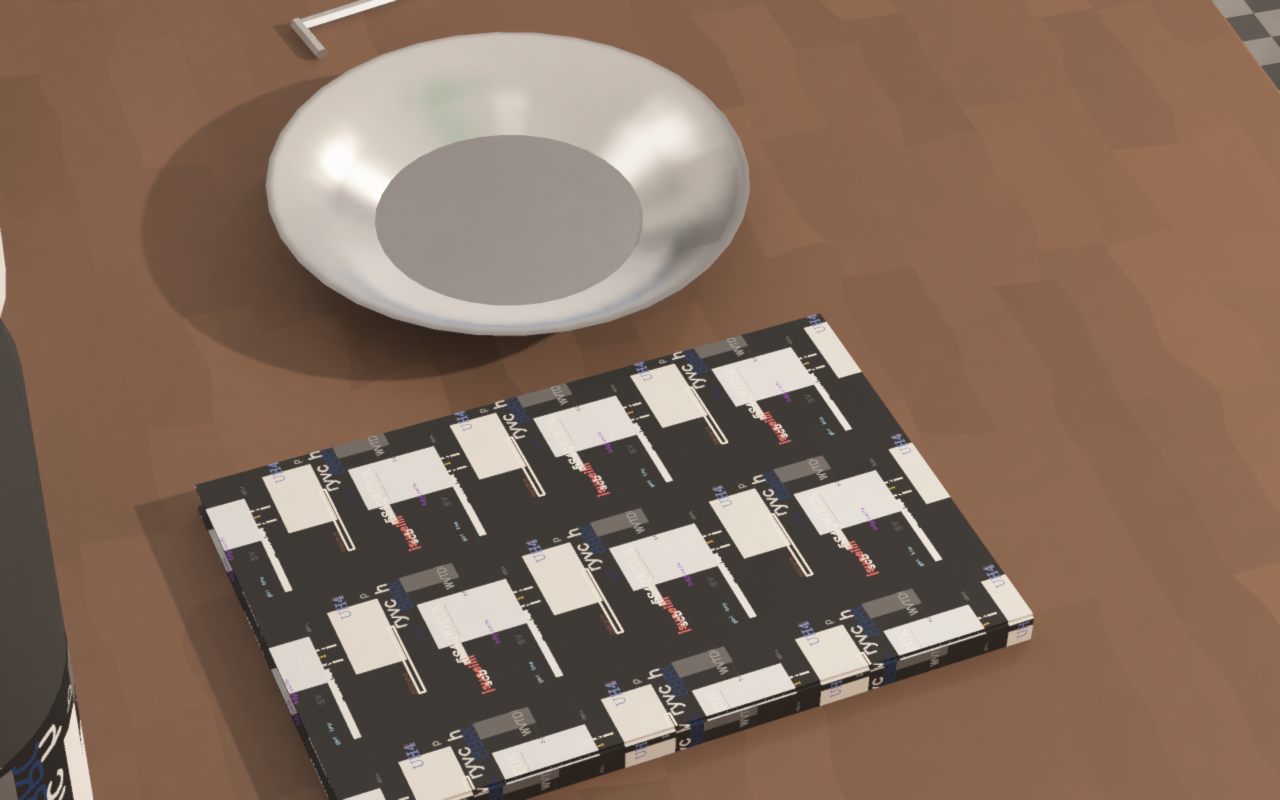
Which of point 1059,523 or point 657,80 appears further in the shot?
point 657,80

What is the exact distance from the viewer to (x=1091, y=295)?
0.969 meters

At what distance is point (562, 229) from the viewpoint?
3.222ft

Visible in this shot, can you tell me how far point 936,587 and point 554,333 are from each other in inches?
6.39

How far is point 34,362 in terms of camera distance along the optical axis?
936mm

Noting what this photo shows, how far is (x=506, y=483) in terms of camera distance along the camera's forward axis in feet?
2.911

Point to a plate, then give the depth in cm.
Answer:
(507, 183), 99.9 cm

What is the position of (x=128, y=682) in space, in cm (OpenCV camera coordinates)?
(-14.3, 7.9, 84.0)

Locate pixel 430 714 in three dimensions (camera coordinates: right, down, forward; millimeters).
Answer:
(-57, 86, 821)

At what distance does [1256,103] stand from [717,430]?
262mm

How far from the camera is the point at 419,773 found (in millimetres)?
806

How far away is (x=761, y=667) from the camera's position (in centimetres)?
83.6

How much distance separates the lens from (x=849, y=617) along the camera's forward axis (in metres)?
0.850

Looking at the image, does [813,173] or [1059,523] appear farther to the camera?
[813,173]

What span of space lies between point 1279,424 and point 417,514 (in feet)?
0.878

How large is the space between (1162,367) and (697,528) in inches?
6.68

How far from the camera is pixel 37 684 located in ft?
2.030

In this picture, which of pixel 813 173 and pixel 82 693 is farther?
pixel 813 173
